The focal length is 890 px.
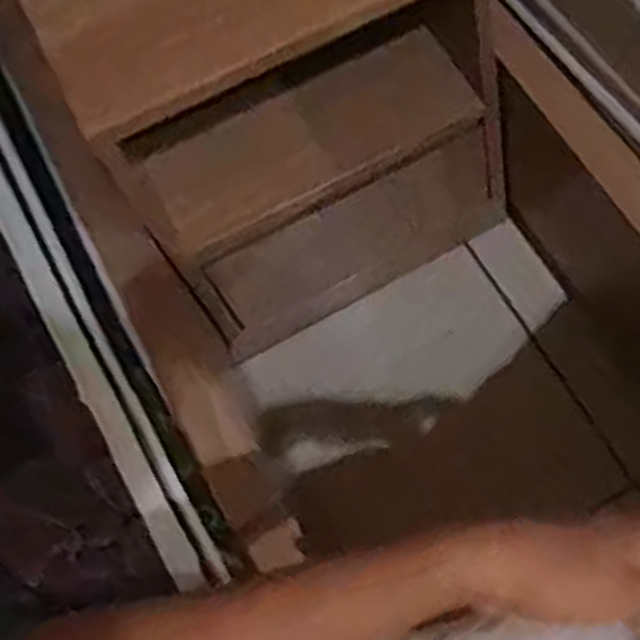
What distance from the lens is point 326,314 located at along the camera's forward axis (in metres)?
1.187

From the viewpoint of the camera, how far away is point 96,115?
854 mm

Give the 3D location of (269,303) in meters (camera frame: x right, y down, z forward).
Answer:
(-0.055, -0.019, 1.129)

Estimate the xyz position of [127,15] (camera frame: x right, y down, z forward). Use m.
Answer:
(-0.168, -0.277, 0.867)

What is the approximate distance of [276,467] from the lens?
1.092 m

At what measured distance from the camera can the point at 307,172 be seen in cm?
100.6

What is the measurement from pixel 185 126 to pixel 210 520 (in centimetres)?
46.7

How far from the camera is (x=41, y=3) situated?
84.9 centimetres

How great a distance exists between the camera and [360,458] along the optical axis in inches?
42.66

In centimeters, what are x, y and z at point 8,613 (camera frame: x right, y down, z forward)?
(-18.7, 18.3, 59.5)

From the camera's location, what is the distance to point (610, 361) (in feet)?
3.129

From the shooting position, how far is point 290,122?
0.989 m

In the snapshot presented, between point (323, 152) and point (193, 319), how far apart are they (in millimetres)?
248

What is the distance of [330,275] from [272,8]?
0.389 meters

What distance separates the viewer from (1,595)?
0.597 meters
